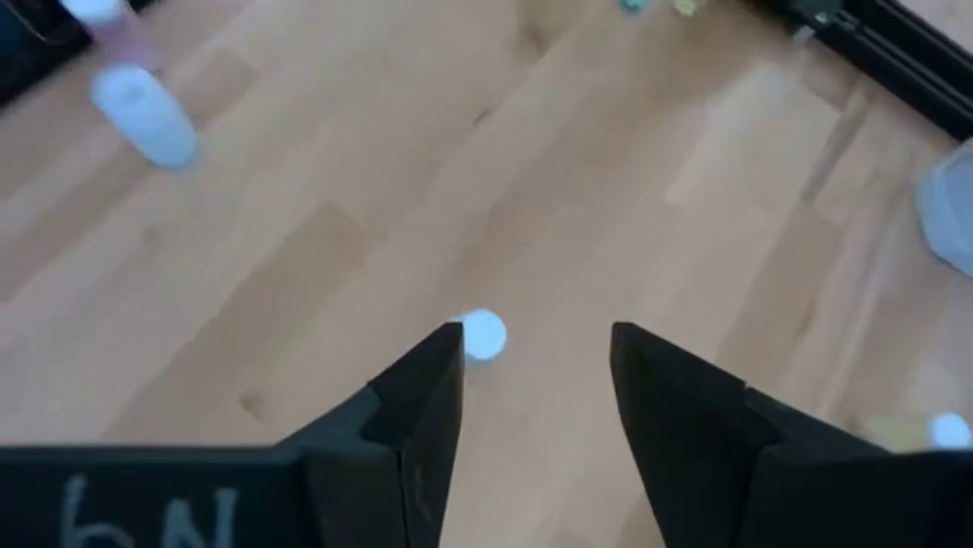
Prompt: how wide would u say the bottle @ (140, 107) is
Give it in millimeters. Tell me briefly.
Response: In reality, the bottle @ (140, 107) is 36mm wide.

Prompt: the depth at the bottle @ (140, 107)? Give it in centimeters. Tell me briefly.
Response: From the lens, the bottle @ (140, 107) is about 27.0cm away.

